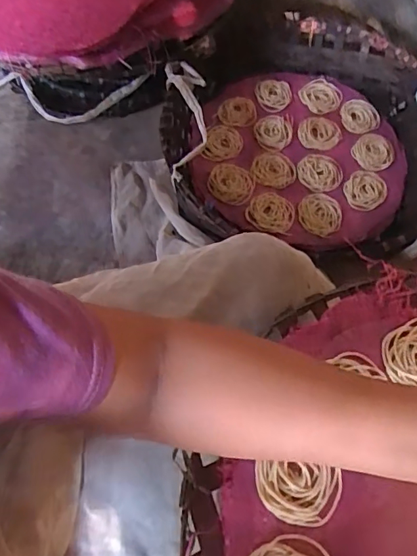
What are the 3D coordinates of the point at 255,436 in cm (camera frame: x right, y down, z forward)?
(3.0, 10.1, 32.3)

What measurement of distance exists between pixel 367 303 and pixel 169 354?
0.21 m

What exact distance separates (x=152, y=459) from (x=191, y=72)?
561 millimetres

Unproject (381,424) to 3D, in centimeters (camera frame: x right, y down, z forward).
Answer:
(11.0, 9.2, 31.4)

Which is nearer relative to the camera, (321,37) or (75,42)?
(75,42)

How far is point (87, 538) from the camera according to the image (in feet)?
1.37

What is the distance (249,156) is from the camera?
792 millimetres

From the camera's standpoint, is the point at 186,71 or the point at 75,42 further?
the point at 186,71

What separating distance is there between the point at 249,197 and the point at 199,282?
331 mm

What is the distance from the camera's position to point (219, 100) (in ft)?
2.74

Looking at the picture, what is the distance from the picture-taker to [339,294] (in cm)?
45.2

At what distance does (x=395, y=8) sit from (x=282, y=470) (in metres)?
1.01

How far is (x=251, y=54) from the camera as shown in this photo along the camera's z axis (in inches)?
32.61

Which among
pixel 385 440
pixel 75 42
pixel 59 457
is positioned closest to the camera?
pixel 385 440

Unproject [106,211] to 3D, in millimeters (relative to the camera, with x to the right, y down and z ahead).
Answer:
(-157, -104, 749)

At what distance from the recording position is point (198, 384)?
0.32 meters

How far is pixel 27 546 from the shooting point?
1.274ft

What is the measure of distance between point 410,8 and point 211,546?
1076 millimetres

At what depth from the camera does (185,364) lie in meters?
0.32

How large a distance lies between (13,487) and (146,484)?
10.5 cm

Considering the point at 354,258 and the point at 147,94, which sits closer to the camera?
the point at 354,258

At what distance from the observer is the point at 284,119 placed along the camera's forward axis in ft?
2.66

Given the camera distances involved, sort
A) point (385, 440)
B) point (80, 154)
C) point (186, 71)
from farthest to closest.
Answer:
point (80, 154)
point (186, 71)
point (385, 440)
